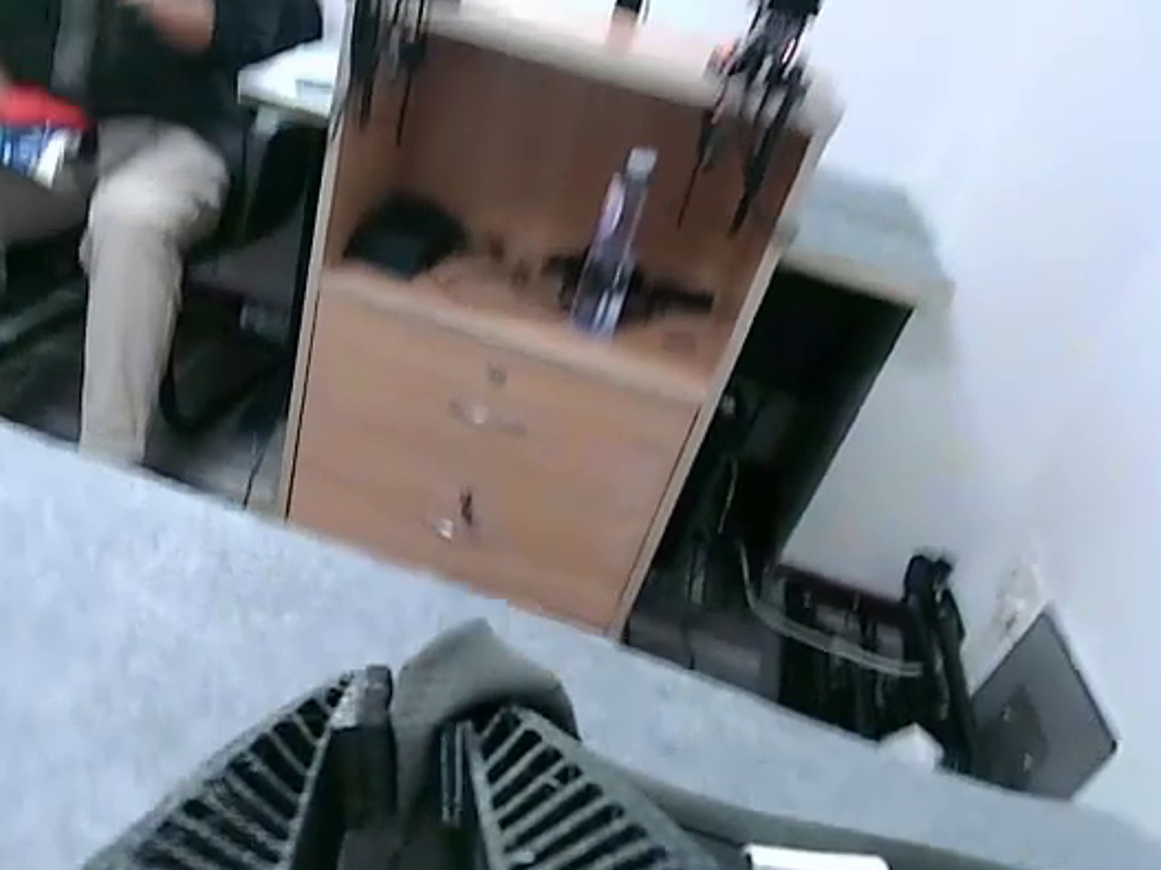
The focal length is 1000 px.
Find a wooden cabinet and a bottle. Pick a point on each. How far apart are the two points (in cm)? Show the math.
Wooden cabinet: at (516, 421), depth ≈ 135.8 cm
Bottle: at (609, 245), depth ≈ 131.6 cm
Difference across the image ≈ 25.6 cm
Depth difference = 135.8 - 131.6 = 4.2 cm
Total distance = sqrt(difference across the image^2 + depth difference^2) = sqrt(25.6^2 + 4.2^2) = 25.9 cm
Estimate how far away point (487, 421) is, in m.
1.37
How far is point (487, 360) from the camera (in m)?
1.32
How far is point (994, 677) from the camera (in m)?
1.41
